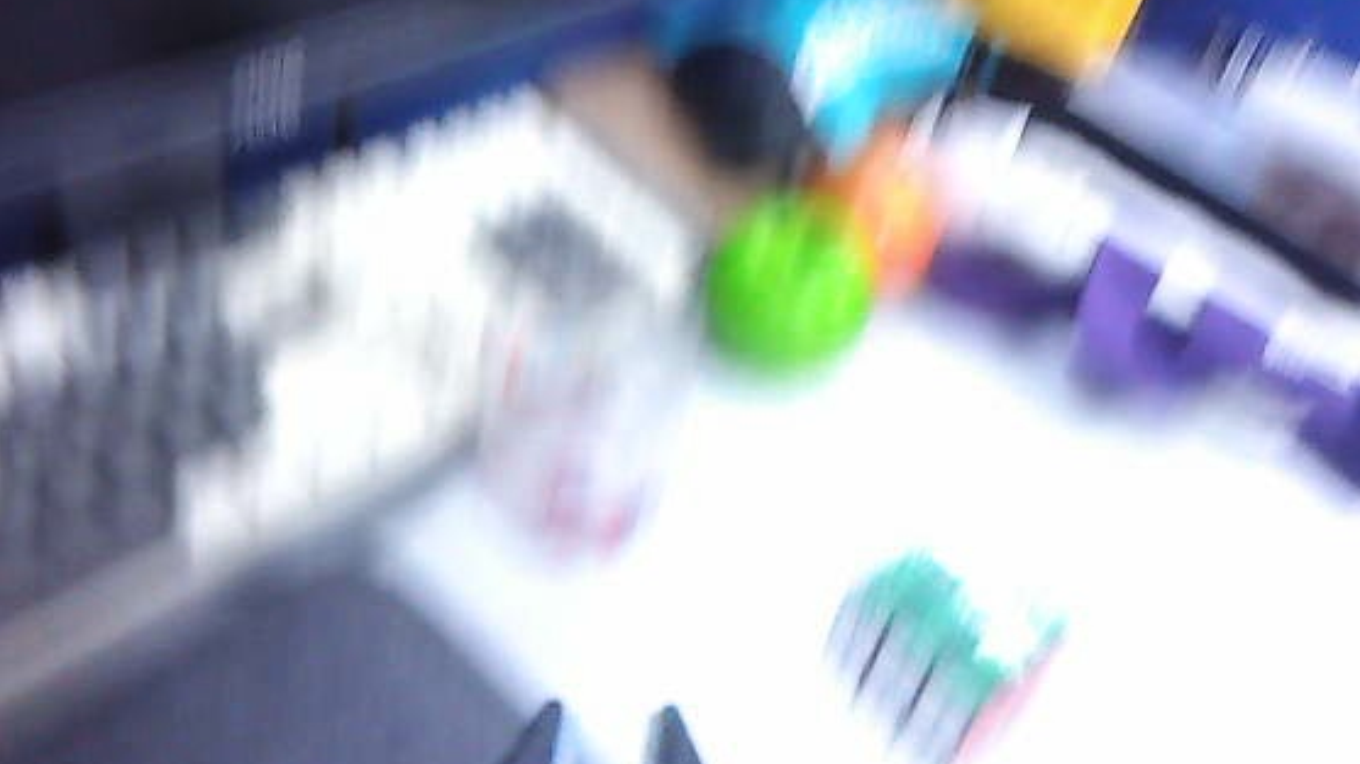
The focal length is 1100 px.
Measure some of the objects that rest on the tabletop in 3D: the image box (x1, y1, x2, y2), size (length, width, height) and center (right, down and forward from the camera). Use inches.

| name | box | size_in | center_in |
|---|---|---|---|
| clear plastic cup | [479, 254, 698, 557] | [4.9, 3.3, 3.3] | [-1.5, -0.3, 17.6] |

